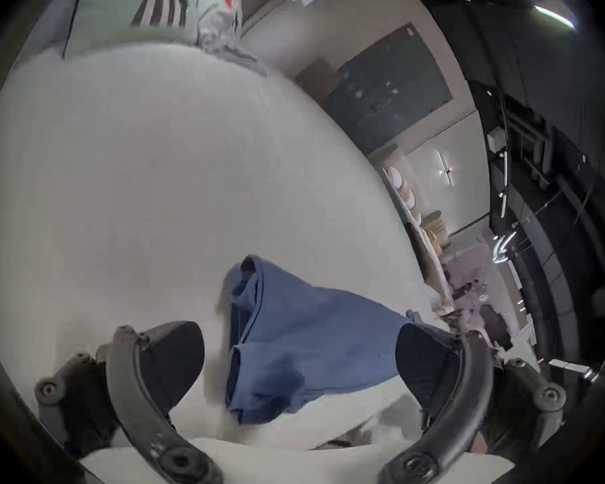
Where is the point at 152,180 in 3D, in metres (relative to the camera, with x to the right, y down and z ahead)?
(-0.129, -0.051, 0.126)

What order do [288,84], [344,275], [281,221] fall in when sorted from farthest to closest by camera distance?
[288,84]
[344,275]
[281,221]

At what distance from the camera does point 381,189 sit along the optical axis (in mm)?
1101

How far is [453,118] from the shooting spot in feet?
7.143

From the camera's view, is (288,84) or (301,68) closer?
(288,84)

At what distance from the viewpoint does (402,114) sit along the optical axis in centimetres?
231.7

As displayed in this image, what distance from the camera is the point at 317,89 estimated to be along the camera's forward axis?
1525 mm

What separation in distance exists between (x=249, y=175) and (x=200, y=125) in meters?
0.098

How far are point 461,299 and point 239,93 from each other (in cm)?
777.4

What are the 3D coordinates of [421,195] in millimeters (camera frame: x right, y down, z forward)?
(2416, -934, 3375)

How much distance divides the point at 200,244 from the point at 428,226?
205.88 inches

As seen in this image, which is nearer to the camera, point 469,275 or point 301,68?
point 301,68

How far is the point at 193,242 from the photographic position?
13.9 cm

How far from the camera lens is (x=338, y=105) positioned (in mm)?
2302

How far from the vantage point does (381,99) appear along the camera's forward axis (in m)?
2.171

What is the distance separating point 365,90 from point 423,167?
6.187 ft

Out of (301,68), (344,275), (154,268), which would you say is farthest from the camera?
(301,68)

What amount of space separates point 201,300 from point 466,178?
5032 millimetres

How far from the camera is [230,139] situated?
0.229 m

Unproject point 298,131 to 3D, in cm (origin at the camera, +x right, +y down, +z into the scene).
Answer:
(-0.9, -29.0, 45.0)

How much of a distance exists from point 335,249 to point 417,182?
376.6cm

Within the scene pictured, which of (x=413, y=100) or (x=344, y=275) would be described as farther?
(x=413, y=100)

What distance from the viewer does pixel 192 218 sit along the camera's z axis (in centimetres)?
14.6
